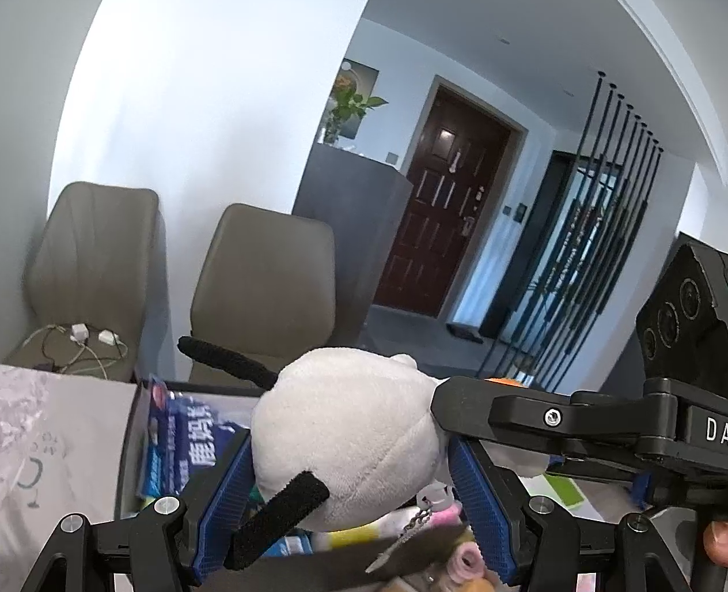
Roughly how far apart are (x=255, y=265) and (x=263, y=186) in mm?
274

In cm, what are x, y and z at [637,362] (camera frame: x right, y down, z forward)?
(197.6, 40.0, 197.3)

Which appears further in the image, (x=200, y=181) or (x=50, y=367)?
(x=200, y=181)

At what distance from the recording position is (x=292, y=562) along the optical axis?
204 mm

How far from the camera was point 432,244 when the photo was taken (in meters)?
3.37

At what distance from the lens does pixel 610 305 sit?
2.31 m

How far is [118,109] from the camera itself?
2.804 ft

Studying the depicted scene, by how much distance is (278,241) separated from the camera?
44.07 inches

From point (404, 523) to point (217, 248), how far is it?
3.222 feet

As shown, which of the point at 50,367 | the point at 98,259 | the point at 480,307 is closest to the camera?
the point at 50,367

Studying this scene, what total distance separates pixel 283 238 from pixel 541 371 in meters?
2.32

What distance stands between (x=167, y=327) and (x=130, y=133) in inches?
28.48

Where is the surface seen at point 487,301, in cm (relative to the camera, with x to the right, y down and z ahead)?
(131.2, 3.9, 362.2)

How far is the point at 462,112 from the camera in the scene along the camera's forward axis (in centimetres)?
286.7

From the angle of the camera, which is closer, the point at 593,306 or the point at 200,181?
the point at 200,181

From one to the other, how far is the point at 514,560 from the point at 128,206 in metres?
1.18

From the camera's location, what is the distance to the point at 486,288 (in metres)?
3.56

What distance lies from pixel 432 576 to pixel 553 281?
236.3 cm

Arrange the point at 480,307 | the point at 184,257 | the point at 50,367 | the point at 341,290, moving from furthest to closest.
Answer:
the point at 480,307, the point at 341,290, the point at 184,257, the point at 50,367

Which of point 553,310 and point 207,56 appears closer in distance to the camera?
point 207,56

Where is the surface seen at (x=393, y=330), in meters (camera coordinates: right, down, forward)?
(0.246, 0.291, 2.986)

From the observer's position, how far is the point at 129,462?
0.721 ft

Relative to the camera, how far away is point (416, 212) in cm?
320.4
